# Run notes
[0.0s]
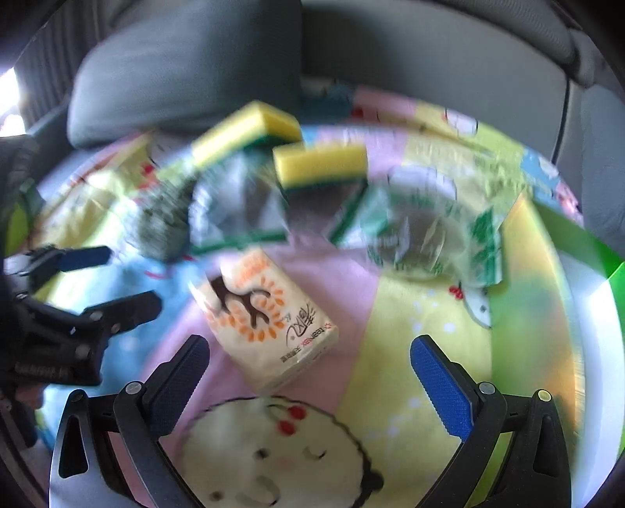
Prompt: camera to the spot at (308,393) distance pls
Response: About 11.1 cm

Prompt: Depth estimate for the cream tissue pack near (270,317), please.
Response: About 11.2 cm

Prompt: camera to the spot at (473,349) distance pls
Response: About 11.8 cm

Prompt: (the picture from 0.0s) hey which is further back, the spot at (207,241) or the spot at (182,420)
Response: The spot at (207,241)

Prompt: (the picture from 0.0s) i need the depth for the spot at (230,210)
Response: About 14.2 cm

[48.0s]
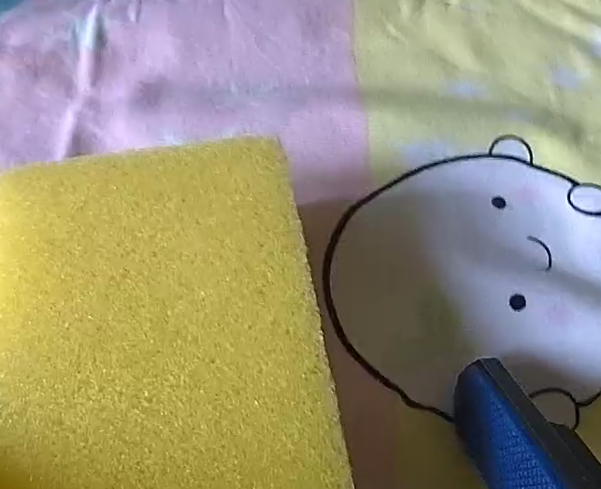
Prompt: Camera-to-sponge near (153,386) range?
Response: About 8.2 cm

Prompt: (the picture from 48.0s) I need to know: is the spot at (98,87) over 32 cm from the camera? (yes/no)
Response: No

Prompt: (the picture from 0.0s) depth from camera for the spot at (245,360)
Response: About 10.1 cm

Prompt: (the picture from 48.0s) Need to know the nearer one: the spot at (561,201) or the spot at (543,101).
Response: The spot at (561,201)

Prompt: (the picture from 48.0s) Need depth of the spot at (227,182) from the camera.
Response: About 10.2 cm

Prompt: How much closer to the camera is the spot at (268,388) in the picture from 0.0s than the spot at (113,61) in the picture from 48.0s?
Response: 5.2 cm

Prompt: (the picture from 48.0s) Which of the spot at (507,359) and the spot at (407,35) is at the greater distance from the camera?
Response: The spot at (407,35)

